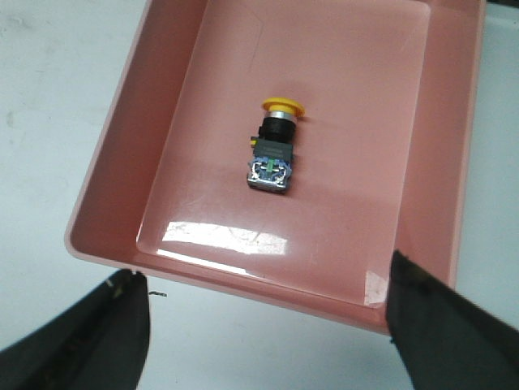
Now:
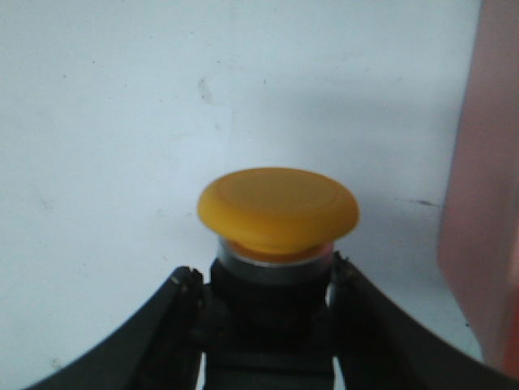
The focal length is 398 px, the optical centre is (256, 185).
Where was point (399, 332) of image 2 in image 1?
on the gripper
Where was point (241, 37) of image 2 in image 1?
[41, 92]
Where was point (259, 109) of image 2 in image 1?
[42, 134]
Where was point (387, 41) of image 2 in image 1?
hidden
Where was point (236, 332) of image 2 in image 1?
moved
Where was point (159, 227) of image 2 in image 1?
out of view
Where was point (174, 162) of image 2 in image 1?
out of view
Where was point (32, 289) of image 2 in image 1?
out of view
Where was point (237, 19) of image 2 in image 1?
[41, 82]
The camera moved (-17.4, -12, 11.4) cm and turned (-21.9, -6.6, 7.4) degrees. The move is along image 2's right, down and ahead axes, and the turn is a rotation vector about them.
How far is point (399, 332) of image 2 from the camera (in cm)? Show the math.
In image 1: it moves with the camera, so can't triangulate
Depth by eye ~ 7.6 cm
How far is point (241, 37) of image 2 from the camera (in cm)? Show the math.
In image 1: (41, 92)
Lens distortion: small
Without the rotation = (41, 92) rotated by (21.9, 6.6, -7.4) degrees = (46, -50)
Disparity in x = 46 - 241 = -195 px
Pixels from centre = 46 - 256 = -210 px
Depth = (focal length * move right - pixels from centre * move ahead) / disparity = (398 * (-17.4) - (-210) * 11.4) / (-195) = (-6925.2 - (-2394)) / (-195) = -4531.2 / (-195) = 23.2 cm
